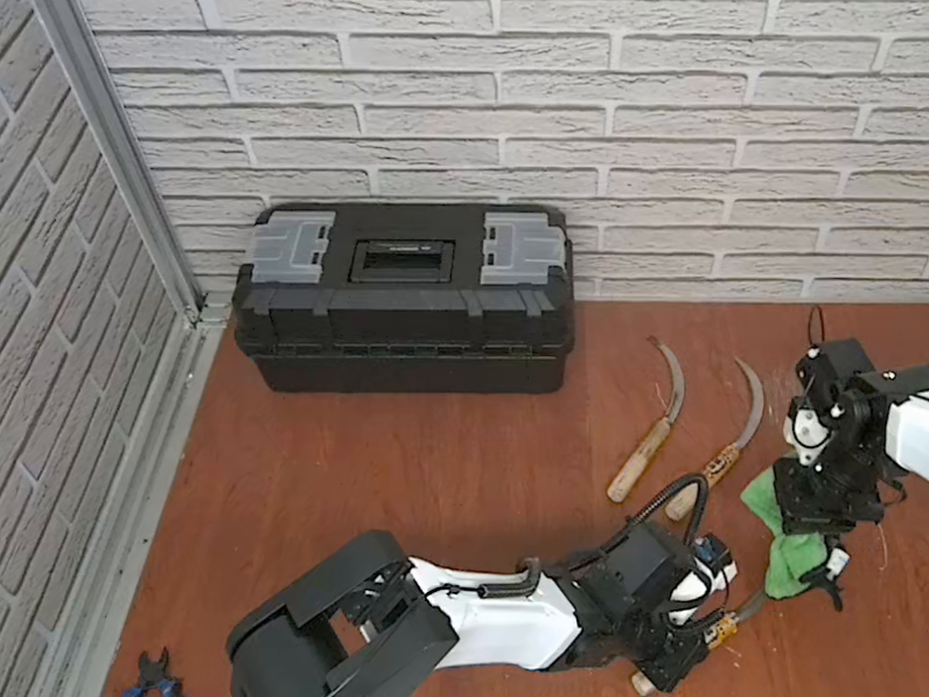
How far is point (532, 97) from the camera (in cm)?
102.6
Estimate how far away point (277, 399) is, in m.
1.119
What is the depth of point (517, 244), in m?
1.054
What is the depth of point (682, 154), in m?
1.095
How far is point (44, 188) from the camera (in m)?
0.919
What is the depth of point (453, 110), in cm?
103.5
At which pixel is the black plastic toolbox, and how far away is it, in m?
(329, 298), 0.997 m
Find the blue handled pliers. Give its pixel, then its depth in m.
(149, 677), 0.872 m
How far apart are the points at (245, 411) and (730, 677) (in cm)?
68.6
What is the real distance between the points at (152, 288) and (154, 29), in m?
0.360
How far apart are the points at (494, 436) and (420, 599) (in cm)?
56.6
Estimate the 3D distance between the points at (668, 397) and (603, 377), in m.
0.091
